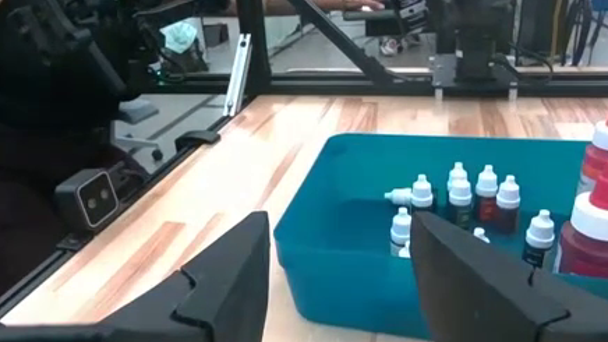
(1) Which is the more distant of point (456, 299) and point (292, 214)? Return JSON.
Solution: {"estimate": "point (292, 214)"}
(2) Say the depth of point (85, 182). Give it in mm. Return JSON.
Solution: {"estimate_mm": 423}
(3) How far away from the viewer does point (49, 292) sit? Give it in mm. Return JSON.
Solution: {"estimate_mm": 370}
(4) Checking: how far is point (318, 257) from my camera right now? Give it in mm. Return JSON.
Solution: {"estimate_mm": 283}
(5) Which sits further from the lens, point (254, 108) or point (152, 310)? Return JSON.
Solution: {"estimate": "point (254, 108)"}
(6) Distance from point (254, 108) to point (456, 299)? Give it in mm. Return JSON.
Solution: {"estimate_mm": 686}
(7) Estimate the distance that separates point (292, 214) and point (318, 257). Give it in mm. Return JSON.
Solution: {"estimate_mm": 52}
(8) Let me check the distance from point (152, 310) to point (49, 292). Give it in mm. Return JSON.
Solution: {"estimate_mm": 369}
